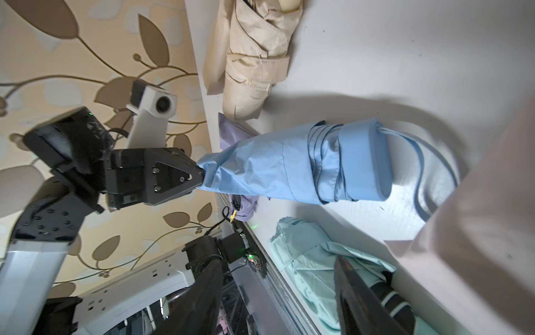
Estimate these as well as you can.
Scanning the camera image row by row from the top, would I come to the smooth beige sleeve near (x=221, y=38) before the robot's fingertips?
Yes.

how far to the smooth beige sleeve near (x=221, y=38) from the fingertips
Something like 219 mm.

